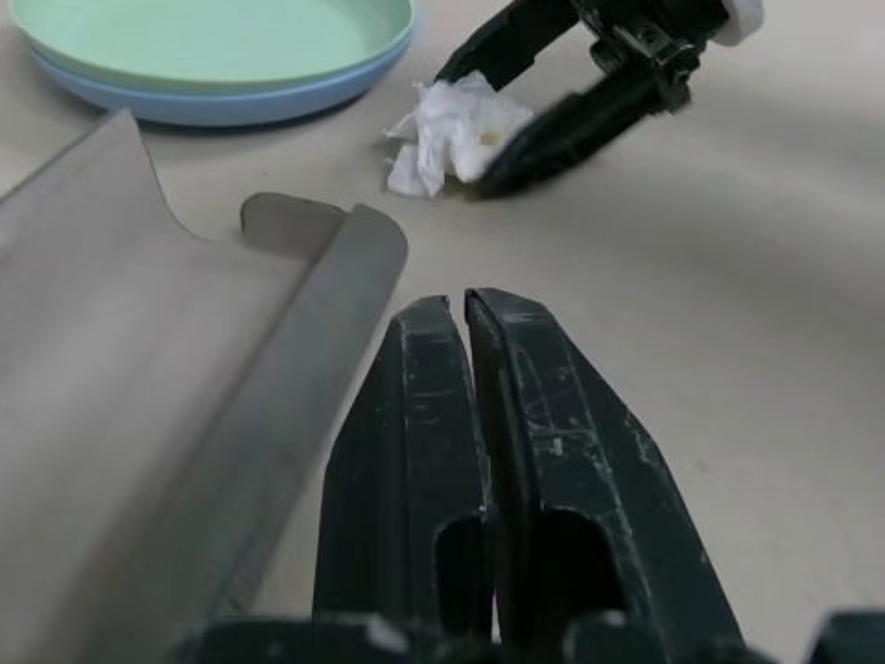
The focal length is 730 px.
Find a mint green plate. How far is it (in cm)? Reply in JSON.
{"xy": [150, 11], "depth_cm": 36.4}
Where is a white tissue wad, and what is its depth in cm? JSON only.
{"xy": [461, 124], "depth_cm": 27.7}
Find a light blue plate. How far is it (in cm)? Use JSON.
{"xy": [207, 109], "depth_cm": 28.7}
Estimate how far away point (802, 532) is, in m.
0.174
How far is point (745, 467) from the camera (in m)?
0.187
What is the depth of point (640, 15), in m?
0.250
